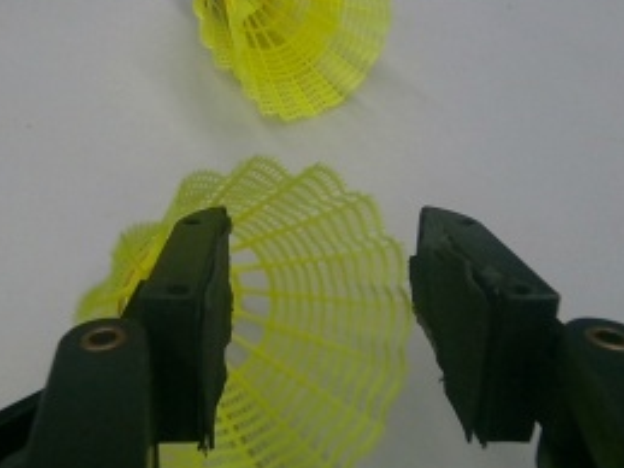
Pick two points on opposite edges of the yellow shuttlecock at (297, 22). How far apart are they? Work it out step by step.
Actual size ≈ 7.4 cm
Edges: (201, 22), (389, 22)
Apparent size = 389 − 201 = 188 px
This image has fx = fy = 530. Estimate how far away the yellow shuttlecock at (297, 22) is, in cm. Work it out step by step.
Distance = focal length × actual size ÷ apparent size = 530 × 7.4 ÷ 188 = 20.9 cm
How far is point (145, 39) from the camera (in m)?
0.230
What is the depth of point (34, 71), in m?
0.213
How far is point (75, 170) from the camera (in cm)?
18.5
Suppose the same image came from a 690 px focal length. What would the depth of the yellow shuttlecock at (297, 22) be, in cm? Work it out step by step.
Distance = focal length × actual size ÷ apparent size = 690 × 7.4 ÷ 188 = 27.2 cm
